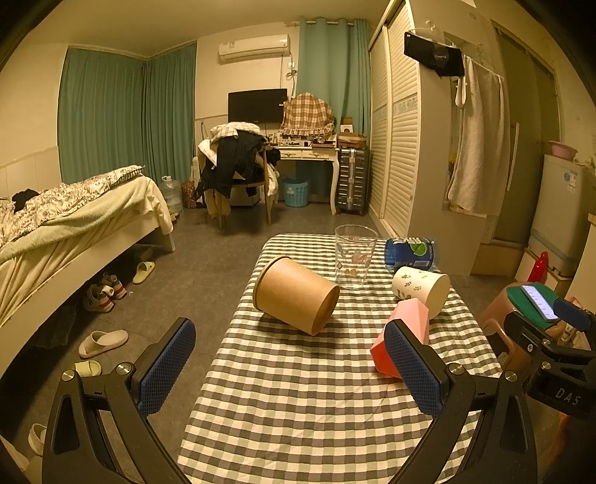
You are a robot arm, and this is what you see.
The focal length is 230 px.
* **lens-to-point at [375, 130] distance:** 2.03 m
* **camera distance the blue-labelled plastic bottle @ [409, 253] minus the checked table @ [298, 390]:** 0.18 m
* **line length the blue-labelled plastic bottle @ [409, 253] to the pink faceted cup @ [412, 314]:** 0.19 m
* **closest to lens, the white patterned paper cup @ [421, 288] or the pink faceted cup @ [412, 314]:** the pink faceted cup
* **camera range to the brown paper cup @ [296, 294]:** 0.26 m
